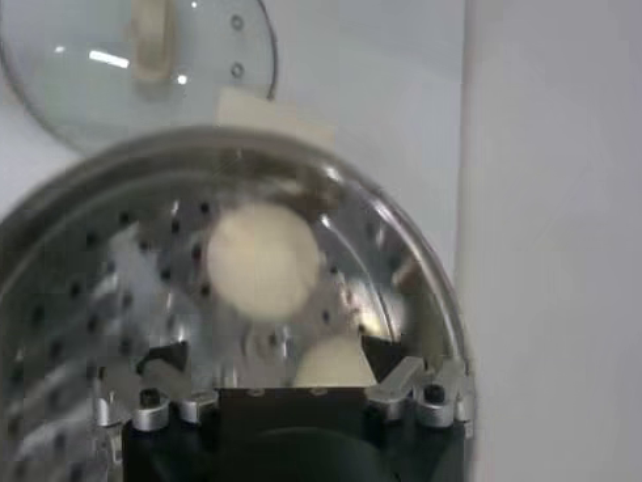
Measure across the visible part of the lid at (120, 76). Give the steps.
True span ≈ 26.7 cm
Edge pixels: (8, 76), (275, 76)
Span in pixels = 275 - 8 = 267 px
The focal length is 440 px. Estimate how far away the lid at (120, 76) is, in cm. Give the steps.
Distance = focal length × true span / span in pixels = 440 × 26.7 / 267 = 44.0 cm
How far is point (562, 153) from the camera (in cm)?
47.5
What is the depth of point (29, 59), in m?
0.410
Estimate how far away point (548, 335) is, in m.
0.452
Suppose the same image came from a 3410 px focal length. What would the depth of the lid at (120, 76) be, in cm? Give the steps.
Distance = focal length × true span / span in pixels = 3410 × 26.7 / 267 = 341.0 cm
